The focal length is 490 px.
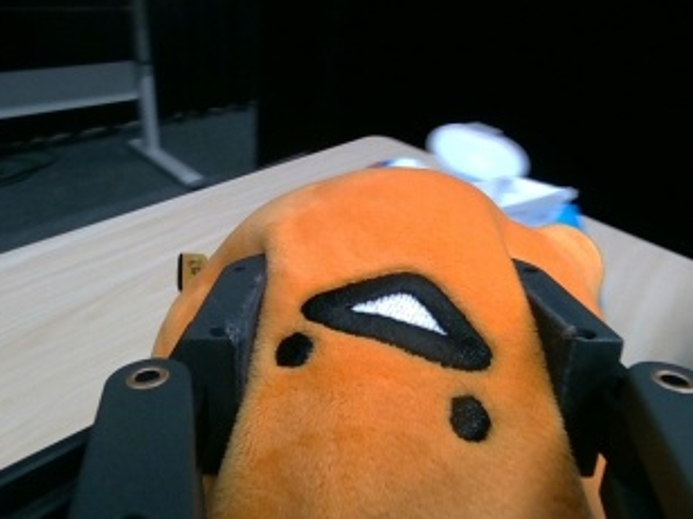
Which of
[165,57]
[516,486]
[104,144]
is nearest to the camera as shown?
[516,486]

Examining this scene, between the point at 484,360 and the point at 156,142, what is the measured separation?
216.9 centimetres

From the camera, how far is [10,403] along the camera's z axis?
269 mm

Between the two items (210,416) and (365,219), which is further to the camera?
(365,219)

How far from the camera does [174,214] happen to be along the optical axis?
456 millimetres

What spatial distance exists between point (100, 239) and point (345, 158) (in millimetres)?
310

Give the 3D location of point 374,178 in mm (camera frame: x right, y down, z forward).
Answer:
(6, -18, 110)

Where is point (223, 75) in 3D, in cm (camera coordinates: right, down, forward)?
(-65.0, -97.9, 257.1)

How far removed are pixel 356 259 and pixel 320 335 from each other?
17 mm

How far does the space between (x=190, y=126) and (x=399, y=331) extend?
253.9cm

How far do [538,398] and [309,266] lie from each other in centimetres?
4.4

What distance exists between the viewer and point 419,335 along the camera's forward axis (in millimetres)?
78

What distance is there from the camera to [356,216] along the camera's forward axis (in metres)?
0.098

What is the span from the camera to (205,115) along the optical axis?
8.410 feet

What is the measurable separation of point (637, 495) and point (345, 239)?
6.0cm

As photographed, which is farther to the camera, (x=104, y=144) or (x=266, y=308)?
(x=104, y=144)

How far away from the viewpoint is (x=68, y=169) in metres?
1.892

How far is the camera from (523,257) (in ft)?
0.336

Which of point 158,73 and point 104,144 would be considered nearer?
point 104,144

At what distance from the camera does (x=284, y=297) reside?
0.283ft

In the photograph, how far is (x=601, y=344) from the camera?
0.070m

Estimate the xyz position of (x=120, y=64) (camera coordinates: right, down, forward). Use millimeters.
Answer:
(-860, -745, 1829)

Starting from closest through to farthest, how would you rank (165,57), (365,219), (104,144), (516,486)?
(516,486) → (365,219) → (104,144) → (165,57)
